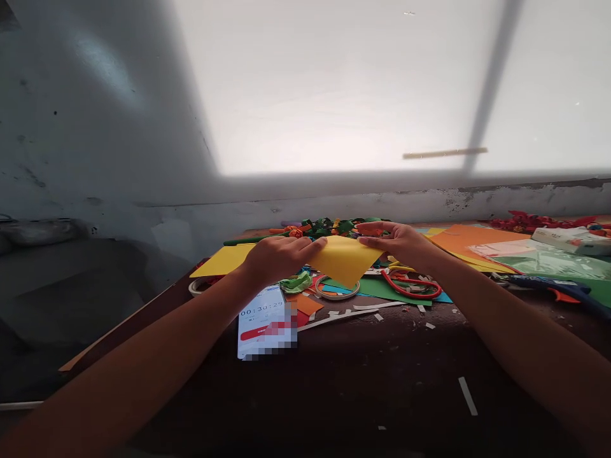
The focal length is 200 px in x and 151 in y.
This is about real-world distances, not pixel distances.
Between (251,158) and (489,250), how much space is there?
0.792 metres

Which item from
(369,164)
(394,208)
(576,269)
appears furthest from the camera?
(394,208)

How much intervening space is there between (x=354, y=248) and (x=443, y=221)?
0.690 m

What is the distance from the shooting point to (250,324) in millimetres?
300

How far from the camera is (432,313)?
10.71 inches

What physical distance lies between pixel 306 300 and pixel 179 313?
17.1 centimetres

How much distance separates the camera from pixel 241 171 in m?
0.745

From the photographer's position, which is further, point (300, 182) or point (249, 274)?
point (300, 182)

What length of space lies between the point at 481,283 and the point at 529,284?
0.185m

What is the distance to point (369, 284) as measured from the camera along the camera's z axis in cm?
36.4

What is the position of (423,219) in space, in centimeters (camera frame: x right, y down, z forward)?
(49.7, -5.5, 77.2)

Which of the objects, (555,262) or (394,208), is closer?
(555,262)

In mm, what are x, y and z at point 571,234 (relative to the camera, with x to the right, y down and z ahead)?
(632, 18, 381)

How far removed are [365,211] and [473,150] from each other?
0.470 metres

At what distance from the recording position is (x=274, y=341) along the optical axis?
10.49 inches

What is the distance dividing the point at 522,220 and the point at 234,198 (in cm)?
98.7

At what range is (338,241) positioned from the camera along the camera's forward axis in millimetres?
326

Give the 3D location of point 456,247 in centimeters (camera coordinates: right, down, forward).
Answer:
(37.6, 6.3, 44.6)

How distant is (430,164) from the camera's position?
2.155 feet

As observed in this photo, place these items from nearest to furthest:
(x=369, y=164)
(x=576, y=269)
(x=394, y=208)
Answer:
(x=576, y=269) < (x=369, y=164) < (x=394, y=208)

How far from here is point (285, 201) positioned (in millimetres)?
785

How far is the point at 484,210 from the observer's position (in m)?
0.708
